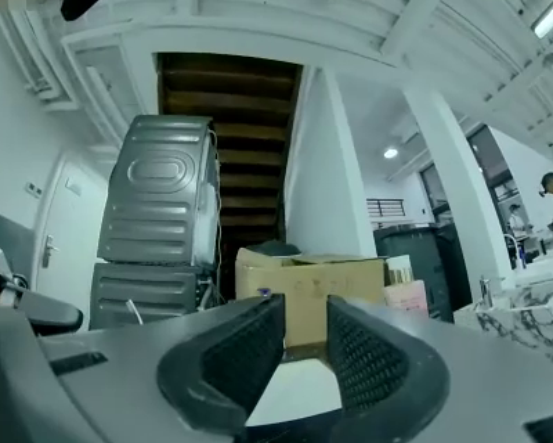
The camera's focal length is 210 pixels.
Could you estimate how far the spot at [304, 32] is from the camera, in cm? 119.0 cm or so.
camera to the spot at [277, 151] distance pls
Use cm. That's 215.4 cm.
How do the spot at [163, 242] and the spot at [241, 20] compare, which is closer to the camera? The closer one is the spot at [163, 242].
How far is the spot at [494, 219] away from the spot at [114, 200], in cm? roughly 224.7 cm
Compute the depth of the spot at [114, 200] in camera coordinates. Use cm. Looks like 92.3 cm.
